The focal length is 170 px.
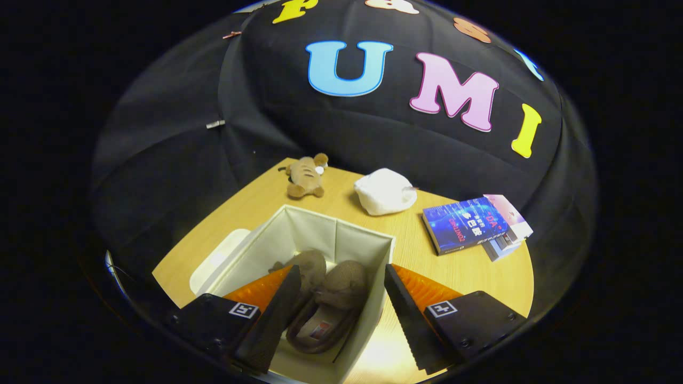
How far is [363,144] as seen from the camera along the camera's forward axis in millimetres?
667

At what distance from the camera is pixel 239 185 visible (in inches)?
34.20

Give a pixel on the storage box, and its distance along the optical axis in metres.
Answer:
(320, 235), 0.285 metres

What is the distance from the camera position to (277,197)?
0.543m

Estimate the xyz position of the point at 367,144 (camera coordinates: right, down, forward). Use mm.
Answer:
(84, -248, 659)

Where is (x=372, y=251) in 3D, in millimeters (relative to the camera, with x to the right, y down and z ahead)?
(41, 95, 262)

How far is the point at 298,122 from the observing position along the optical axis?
26.48 inches

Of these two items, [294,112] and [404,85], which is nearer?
[404,85]

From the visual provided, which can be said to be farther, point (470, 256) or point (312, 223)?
point (470, 256)

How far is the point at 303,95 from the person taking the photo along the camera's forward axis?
0.580m

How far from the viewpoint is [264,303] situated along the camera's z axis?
0.078 meters

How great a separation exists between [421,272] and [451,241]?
4.87 inches

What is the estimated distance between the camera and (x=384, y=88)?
1.615ft

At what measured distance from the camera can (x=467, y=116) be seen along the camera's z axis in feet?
1.530

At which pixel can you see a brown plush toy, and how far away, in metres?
(304, 177), 0.541 metres

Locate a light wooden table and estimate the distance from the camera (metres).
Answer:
[469,266], 0.354 metres

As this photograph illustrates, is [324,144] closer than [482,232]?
No

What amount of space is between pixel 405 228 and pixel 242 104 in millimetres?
943

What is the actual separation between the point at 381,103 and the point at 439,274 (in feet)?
2.122

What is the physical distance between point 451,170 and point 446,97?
0.348m

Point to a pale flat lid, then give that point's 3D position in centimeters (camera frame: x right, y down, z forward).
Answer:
(215, 261), at (-31.8, 17.4, 31.3)
